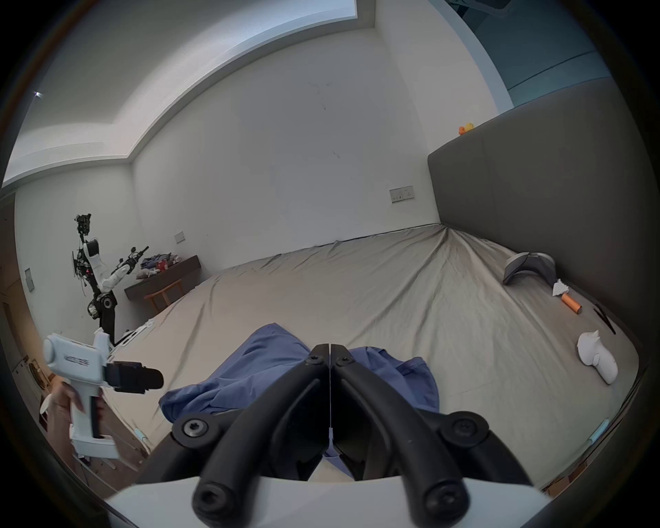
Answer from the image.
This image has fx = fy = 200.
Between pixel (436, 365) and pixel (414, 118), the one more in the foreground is pixel (436, 365).
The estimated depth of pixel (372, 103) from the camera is 42.9 in.
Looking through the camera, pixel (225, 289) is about 42.5 in away.
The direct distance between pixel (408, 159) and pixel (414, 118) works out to 13.6 in.
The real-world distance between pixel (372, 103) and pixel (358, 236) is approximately 40.7 in.
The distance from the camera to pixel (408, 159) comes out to 47.2 in.
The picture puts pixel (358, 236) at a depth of 56.9 in.
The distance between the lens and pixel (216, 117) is 48.6 in.
